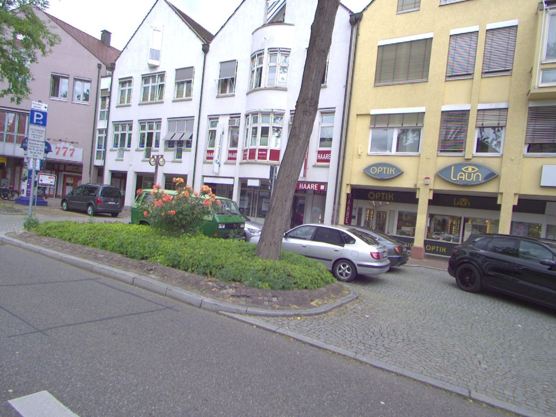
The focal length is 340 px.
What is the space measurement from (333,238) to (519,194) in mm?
9643

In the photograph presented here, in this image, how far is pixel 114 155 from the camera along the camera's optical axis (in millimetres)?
27901

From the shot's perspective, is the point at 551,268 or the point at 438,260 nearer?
the point at 551,268

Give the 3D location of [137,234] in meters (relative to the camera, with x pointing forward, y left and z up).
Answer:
(8.32, 3.43, -0.62)

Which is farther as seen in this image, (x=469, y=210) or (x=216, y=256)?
(x=469, y=210)

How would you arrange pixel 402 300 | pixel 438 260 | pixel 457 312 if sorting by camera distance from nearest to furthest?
pixel 457 312, pixel 402 300, pixel 438 260

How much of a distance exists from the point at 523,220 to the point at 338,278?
473 inches

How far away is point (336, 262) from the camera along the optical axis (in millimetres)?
9648

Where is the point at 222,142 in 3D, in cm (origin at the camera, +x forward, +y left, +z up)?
(2224, 357, 411)

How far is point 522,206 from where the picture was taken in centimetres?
1603

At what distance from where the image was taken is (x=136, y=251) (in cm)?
727

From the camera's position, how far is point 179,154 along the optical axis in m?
24.1

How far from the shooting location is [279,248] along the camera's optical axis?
283 inches

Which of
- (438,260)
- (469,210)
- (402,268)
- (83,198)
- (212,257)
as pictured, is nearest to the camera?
(212,257)

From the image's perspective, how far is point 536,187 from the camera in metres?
14.0

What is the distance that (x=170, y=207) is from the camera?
8113 mm

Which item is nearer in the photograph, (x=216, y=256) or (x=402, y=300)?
(x=216, y=256)

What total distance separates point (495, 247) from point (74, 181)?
35779 millimetres

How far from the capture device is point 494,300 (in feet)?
29.2

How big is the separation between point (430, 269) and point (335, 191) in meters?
6.30

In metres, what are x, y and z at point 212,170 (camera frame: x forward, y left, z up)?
(22.34, 4.26, 2.36)

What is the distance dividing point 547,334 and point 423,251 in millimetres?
9424

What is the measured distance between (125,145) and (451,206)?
77.6ft
